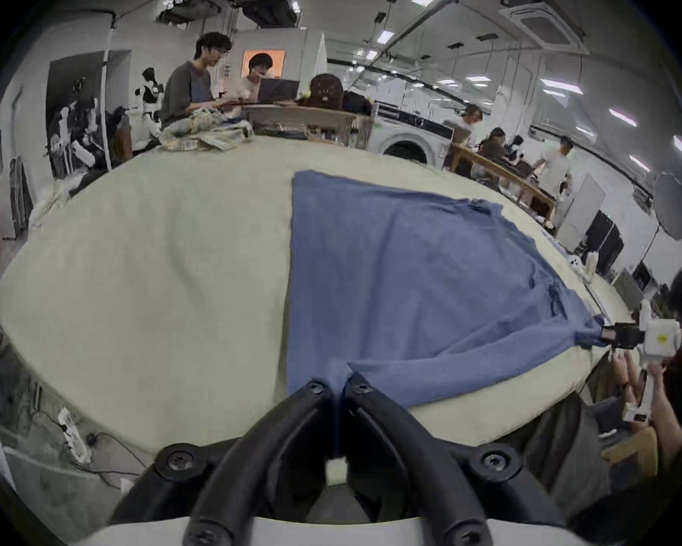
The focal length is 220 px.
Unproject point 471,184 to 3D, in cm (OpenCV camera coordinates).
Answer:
(68.2, -46.3, 94.7)

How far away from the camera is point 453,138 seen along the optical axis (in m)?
1.560

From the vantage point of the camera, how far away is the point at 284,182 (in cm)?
39.8

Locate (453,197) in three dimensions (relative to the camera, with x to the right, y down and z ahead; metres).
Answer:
(0.363, -0.245, 0.610)

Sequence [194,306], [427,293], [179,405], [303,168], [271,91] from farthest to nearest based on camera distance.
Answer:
[271,91] → [303,168] → [427,293] → [194,306] → [179,405]

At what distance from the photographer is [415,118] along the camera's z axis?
1.159 meters

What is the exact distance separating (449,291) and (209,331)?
10.36 inches

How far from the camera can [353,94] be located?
3.889ft

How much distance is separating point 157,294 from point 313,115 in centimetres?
146.2

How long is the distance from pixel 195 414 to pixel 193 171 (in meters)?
0.487

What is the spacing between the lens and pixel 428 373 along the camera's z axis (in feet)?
0.504

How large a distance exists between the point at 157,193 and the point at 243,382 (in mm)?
393

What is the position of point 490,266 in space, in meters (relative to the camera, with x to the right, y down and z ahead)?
(0.257, -0.012, 0.316)

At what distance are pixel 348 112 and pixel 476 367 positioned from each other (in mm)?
1529

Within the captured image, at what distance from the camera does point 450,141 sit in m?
1.262

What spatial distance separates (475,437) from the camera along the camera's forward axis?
12.5cm

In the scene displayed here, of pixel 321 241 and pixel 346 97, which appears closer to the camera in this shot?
pixel 321 241

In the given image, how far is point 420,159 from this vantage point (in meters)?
1.390

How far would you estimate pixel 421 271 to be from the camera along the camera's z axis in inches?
10.43

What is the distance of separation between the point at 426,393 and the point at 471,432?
62 mm

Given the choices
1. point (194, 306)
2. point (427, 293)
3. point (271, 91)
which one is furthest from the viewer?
point (271, 91)

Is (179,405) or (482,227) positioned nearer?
(179,405)
